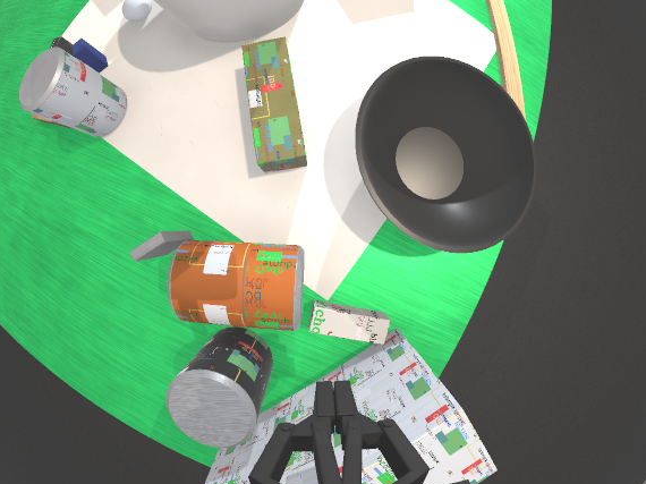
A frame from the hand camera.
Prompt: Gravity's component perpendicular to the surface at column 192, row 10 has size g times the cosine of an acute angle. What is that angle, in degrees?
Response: around 83 deg

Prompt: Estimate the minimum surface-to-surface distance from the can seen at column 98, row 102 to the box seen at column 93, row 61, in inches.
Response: around 1.4 inches

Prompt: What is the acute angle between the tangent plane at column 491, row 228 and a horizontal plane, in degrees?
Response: around 67 deg

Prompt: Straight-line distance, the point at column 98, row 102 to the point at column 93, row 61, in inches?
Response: around 3.9 inches

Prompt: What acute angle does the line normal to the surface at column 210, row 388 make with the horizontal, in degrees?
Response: around 90 deg

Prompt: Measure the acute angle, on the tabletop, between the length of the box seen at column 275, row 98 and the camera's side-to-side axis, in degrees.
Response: around 81 deg

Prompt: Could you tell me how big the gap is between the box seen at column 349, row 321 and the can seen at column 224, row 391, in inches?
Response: around 1.9 inches

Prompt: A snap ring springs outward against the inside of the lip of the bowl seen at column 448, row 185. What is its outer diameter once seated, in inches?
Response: around 6.6 inches

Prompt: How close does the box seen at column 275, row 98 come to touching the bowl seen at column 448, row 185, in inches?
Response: around 1.6 inches

